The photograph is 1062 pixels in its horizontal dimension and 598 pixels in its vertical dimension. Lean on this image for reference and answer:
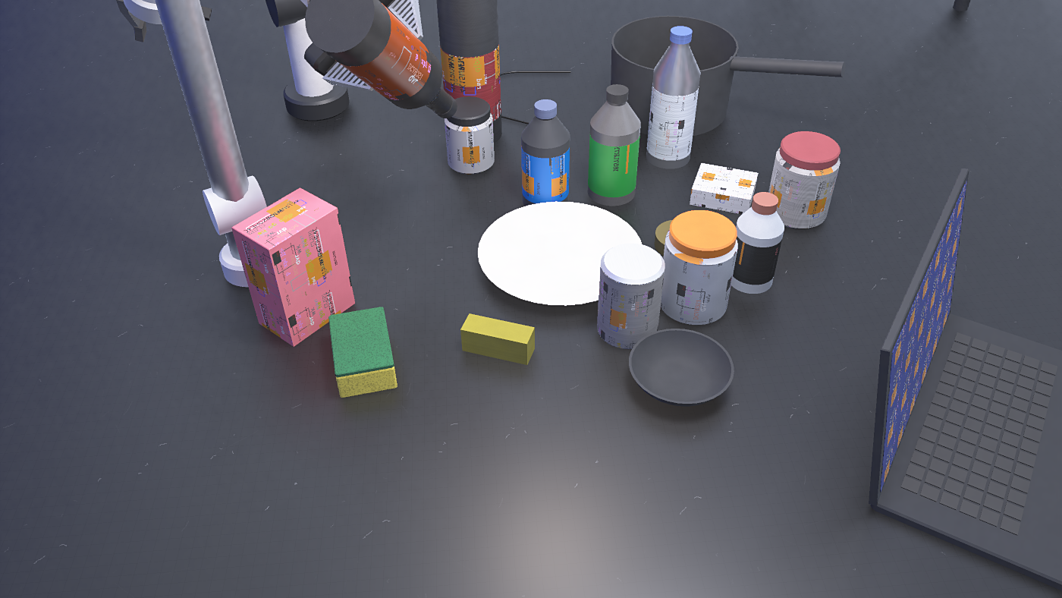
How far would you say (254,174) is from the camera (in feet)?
4.51

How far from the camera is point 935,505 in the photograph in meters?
0.90

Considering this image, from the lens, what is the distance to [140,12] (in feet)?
3.74

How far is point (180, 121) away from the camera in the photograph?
58.81 inches

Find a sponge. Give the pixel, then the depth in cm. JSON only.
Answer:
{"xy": [362, 352], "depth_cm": 103.0}

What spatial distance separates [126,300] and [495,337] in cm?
49.2

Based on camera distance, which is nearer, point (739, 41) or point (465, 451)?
point (465, 451)

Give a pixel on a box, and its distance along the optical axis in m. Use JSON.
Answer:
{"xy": [724, 188], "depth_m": 1.286}

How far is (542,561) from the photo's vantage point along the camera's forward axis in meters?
0.87

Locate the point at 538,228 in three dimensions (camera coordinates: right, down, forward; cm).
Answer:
(1.0, -9.8, 125.5)

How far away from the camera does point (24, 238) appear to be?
1261mm

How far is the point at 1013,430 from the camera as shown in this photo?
0.97 m

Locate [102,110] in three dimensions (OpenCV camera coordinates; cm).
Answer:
(-72.2, -31.8, 152.4)

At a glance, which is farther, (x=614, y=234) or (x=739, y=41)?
(x=739, y=41)

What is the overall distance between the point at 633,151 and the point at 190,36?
0.59m

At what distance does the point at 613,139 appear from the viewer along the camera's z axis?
1.23 metres

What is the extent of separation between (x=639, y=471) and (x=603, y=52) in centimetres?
95.5

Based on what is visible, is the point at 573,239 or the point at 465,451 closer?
the point at 465,451

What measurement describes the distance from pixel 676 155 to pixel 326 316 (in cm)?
58.1
